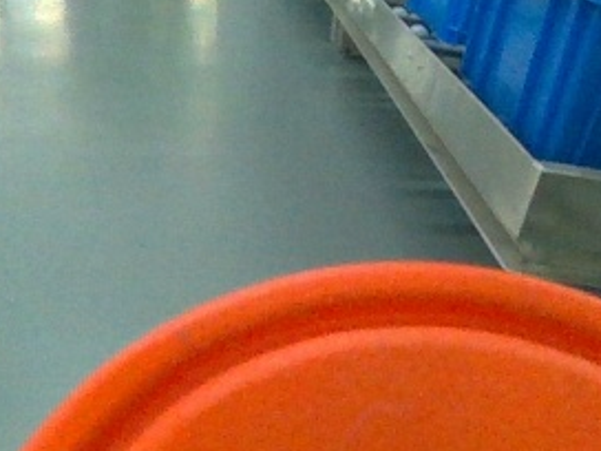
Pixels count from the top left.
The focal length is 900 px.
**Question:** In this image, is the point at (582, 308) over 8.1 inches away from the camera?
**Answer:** nope

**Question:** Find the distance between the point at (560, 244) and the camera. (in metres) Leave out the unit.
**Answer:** 0.841

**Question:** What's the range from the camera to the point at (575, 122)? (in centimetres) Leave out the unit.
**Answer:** 85.5

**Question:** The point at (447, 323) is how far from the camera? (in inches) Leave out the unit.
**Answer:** 3.3

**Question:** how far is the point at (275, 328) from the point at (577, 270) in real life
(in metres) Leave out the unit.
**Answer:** 0.829

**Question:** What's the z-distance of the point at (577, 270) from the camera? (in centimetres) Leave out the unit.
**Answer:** 86.9

